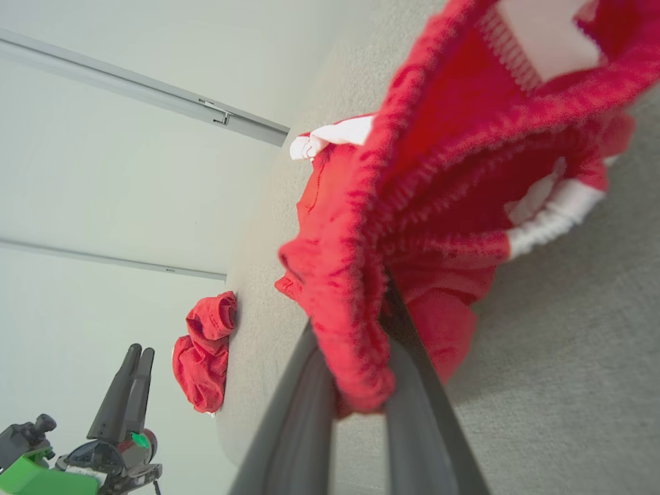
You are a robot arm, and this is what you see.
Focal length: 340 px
Give the depth of pixel column 60, row 280 relative to the camera. (Unit: inches)
47.5
How far is pixel column 511, row 379 from pixel column 117, row 302? (Unit: inches)
56.5
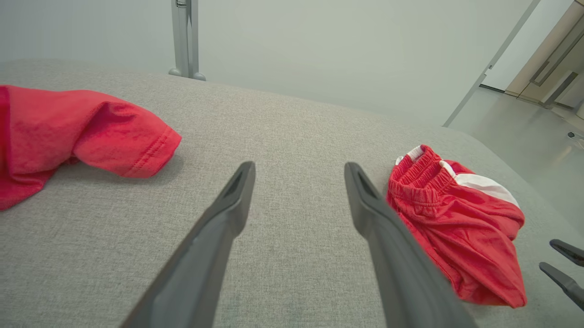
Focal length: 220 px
Give the depth of the metal post at column 185, row 38 relative to the camera. (Unit: inches)
23.6
How far is pixel column 430, row 84 from the garment at column 460, row 219? (Unit: inches)
26.2
